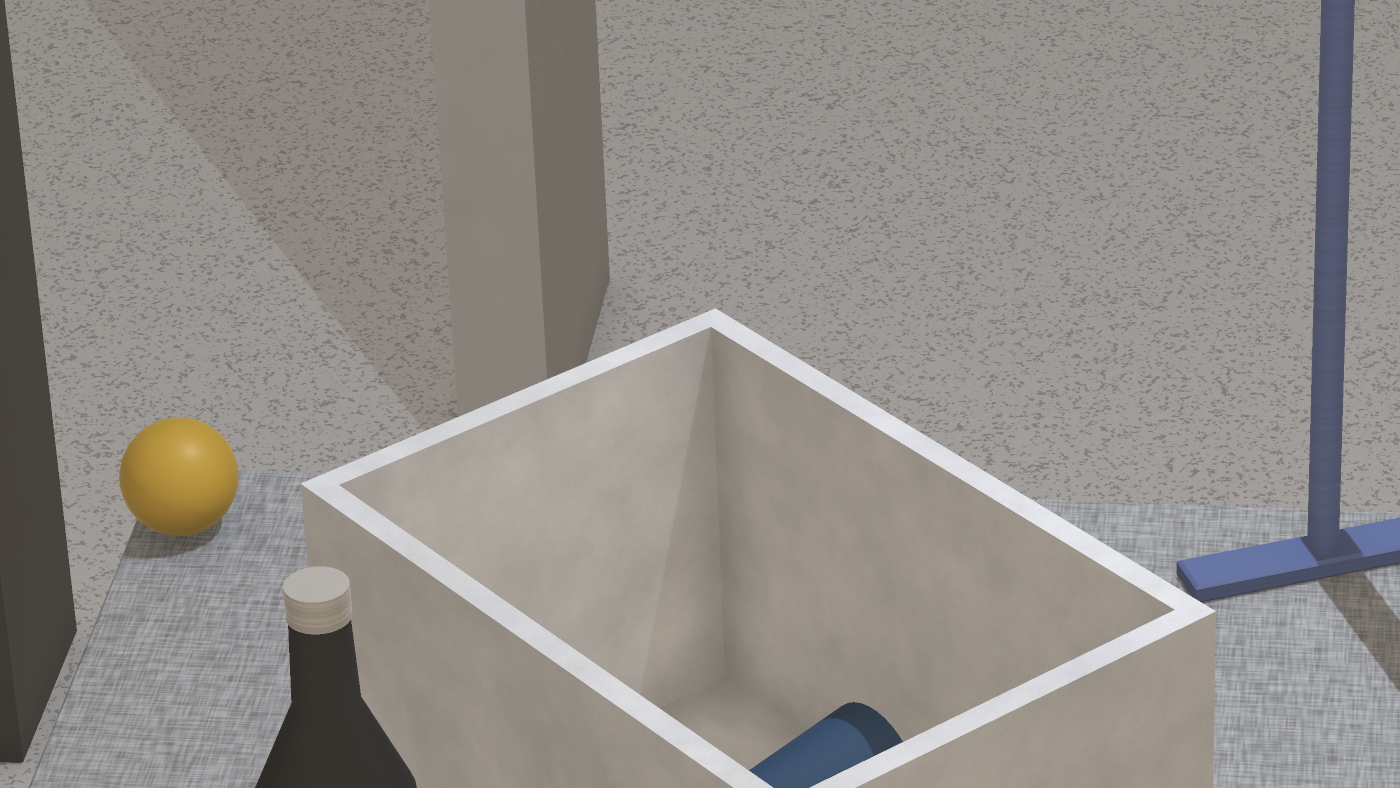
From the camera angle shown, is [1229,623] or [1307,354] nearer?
[1229,623]

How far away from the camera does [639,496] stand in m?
2.77

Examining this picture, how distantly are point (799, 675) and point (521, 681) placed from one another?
0.31 meters

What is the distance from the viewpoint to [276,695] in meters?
2.87

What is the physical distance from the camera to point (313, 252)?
471.1 centimetres

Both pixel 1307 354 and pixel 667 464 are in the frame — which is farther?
pixel 1307 354

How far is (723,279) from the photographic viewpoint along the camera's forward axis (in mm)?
4643

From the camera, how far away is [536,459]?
271.5cm

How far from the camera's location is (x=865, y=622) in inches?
107.70

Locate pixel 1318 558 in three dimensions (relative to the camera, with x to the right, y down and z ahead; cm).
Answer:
(33.8, 9.0, 293.0)

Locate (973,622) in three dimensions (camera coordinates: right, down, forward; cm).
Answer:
(13.6, 11.3, 265.5)

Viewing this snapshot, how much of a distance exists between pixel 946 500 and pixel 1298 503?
1.70 metres

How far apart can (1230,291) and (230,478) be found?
175.9 centimetres

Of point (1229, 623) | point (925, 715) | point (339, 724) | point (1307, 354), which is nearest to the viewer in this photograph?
point (339, 724)

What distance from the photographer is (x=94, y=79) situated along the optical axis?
501.1 cm

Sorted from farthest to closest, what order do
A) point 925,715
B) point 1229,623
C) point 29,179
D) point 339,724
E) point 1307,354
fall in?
point 29,179
point 1307,354
point 1229,623
point 925,715
point 339,724

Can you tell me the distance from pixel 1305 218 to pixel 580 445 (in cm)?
206.3

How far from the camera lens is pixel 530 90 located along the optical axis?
4184 millimetres

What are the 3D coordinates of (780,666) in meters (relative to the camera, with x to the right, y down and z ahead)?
(0.042, 0.143, 2.818)

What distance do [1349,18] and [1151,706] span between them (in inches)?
17.51

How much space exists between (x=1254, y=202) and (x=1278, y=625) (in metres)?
1.86

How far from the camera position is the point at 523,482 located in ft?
8.91

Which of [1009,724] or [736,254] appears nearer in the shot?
[1009,724]
